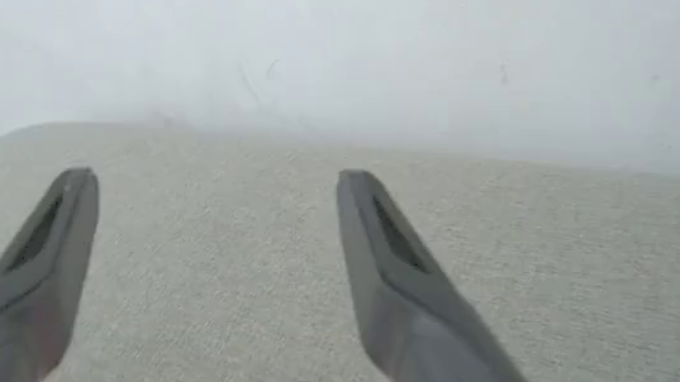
### Seen from the camera, which is farther off, pixel [141, 105] or pixel [441, 89]?
pixel [141, 105]

### Distance between pixel [152, 308] and pixel [134, 77] please
In centimetres, please. Roughly is fine. Leave out the unit.
47

### Pixel [29, 153] or pixel [461, 235], farther from camera?
pixel [29, 153]

### What's the distance to pixel [152, 308] from the camera position? In centimetres, please. Roughly is fine. Leave out the unit.
35

### Estimate the camera's range to pixel [14, 305]. In centimetres, please. Roughly is fine. Leave out the unit.
8

### Guess how far pixel [134, 77] is from the lens. In centimetres, please. Roughly is fine. Leave out the unit.
75

### Estimate how far pixel [141, 105] lies from pixel [461, 235] in the physical scene. In centimetres, please. Roughly is fine. Leave out the unit.
54

